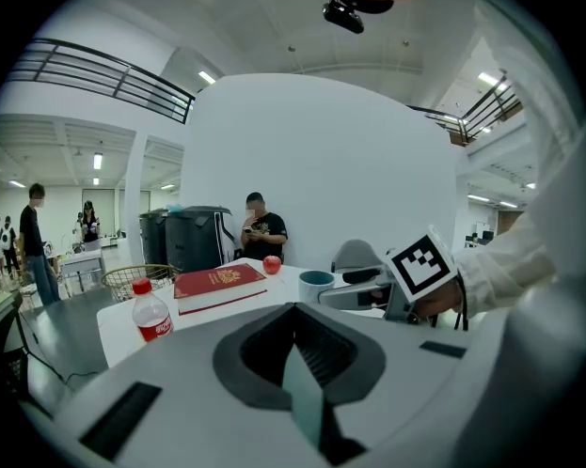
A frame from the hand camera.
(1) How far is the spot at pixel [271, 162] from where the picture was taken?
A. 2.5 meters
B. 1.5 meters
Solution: B. 1.5 meters
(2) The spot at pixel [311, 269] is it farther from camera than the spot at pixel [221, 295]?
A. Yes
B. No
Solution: A. Yes
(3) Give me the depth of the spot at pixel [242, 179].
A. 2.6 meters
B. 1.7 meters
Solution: B. 1.7 meters
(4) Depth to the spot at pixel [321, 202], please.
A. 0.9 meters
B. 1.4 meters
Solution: B. 1.4 meters
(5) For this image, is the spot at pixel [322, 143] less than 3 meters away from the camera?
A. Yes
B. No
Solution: A. Yes
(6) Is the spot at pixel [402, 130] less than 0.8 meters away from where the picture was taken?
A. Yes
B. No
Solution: B. No
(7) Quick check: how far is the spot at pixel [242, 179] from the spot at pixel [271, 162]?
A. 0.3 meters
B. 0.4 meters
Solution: B. 0.4 meters
